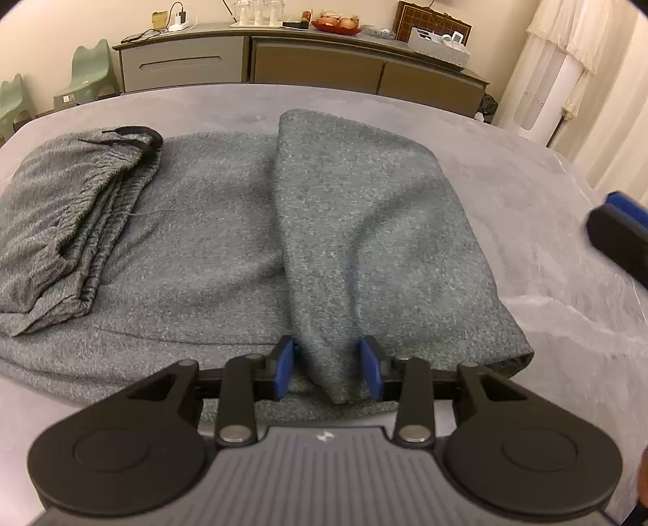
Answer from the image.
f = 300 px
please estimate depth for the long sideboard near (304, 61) 1062 millimeters.
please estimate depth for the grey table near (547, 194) 386 millimeters.
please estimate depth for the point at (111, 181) 198 millimeters.
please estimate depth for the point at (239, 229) 229 millimeters.
